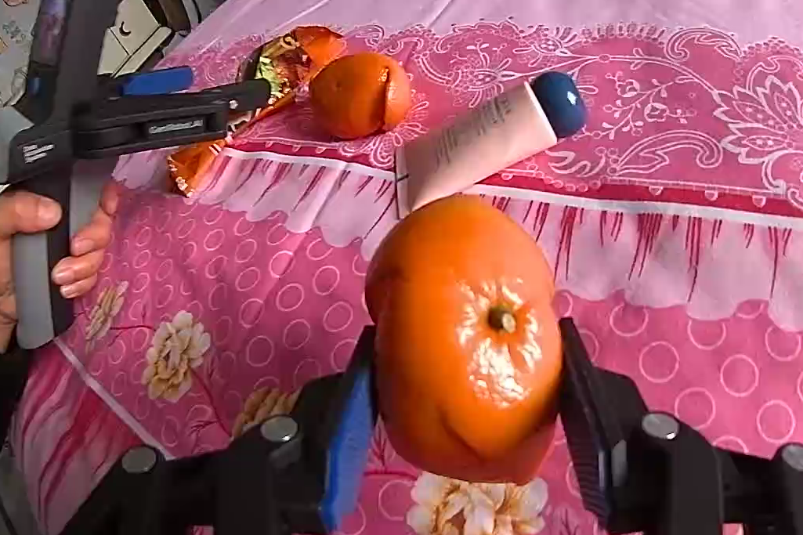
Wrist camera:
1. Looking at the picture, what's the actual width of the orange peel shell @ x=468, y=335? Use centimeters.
about 4.0 cm
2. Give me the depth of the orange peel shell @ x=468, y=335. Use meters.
about 0.093 m
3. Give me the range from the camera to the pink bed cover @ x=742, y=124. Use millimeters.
about 199 mm
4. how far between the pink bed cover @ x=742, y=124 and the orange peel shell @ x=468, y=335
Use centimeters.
about 18.1 cm
